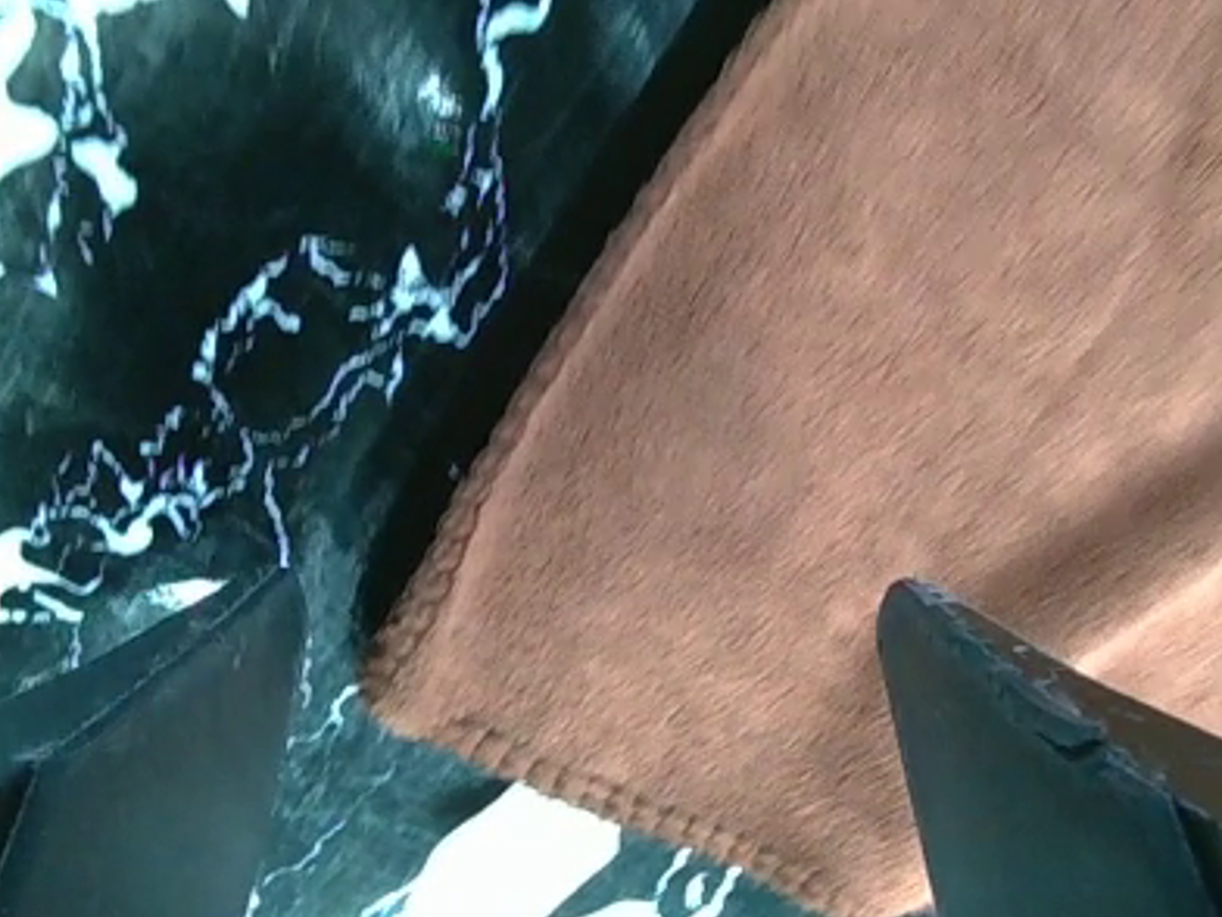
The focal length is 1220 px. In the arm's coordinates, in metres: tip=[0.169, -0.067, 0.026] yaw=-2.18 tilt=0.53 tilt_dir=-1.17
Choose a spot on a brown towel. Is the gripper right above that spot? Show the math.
Brown towel: at (1111, 269)
Spot straight below the gripper: (552, 543)
Offset right in the image ≈ 0.084 m
Offset up in the image ≈ 0.032 m
Image right, in the arm's axes = (cos(yaw), sin(yaw)) = (cos(-2.18), sin(-2.18)) = (-0.572, -0.820)
Image up, in the arm's axes = (-sin(yaw), cos(yaw)) = (0.820, -0.572)
Move = offset right × image right + offset up × image up = 0.084 × (-0.572, -0.820) + 0.032 × (0.820, -0.572) = (-0.022, -0.087) m
New position = tip + move = (0.169, -0.067) + (-0.022, -0.087) = (0.147, -0.154) m
Length of the move = √((-0.022)² + (-0.087)²) = 0.090 m
Lined up (within 0.02 m)? 0.090 ≥ 0.02, so no
